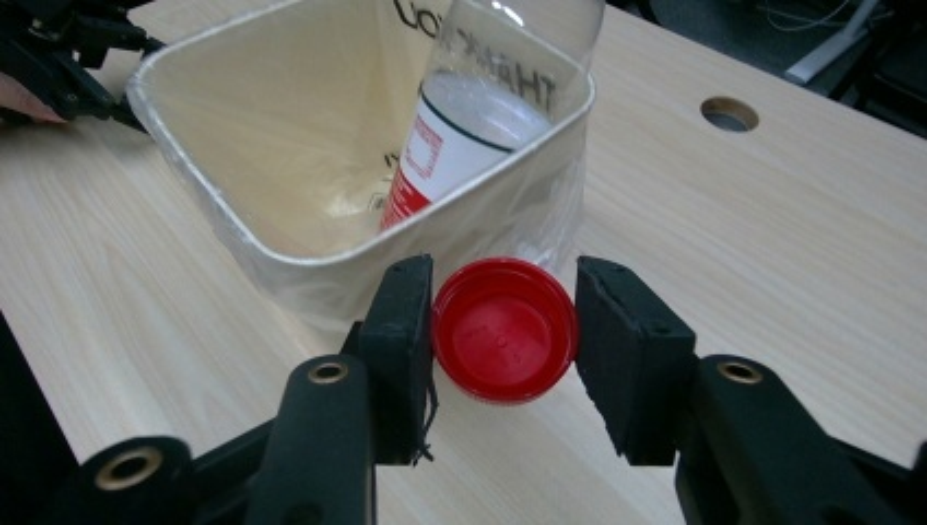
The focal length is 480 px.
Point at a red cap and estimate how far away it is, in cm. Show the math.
Location: (503, 333)
Endpoints: (505, 259), (505, 401)
Apparent size = 401 - 259 = 142 px
True size ≈ 2.8 cm
Distance = focal length × true size / apparent size = 480 × 2.8 / 142 = 9.5 cm
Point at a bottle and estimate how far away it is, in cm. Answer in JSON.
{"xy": [506, 68], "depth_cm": 18.0}
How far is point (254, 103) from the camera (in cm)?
25.6
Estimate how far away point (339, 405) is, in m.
0.061
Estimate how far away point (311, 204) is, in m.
0.319
